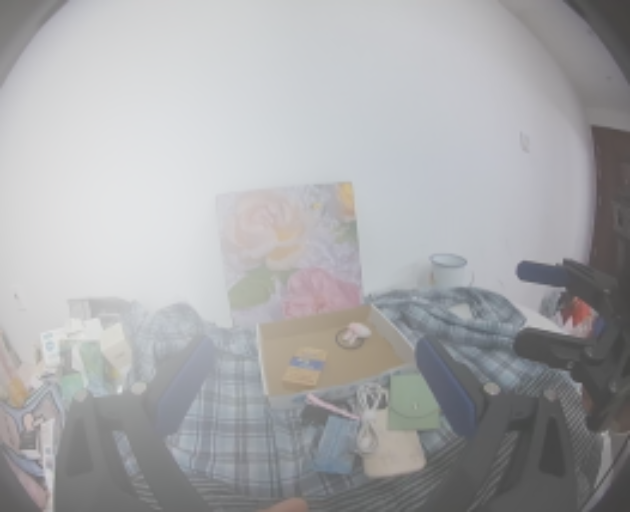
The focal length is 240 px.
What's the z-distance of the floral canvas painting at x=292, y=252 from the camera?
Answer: 51.3 centimeters
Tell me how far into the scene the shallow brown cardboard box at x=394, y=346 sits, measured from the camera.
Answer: 41.5 centimeters
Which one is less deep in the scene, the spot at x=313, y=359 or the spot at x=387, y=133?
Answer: the spot at x=313, y=359
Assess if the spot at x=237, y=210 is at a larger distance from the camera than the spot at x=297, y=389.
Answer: yep
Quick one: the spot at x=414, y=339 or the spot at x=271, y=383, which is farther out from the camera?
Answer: the spot at x=414, y=339
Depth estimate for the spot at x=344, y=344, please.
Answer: 44.4 centimeters
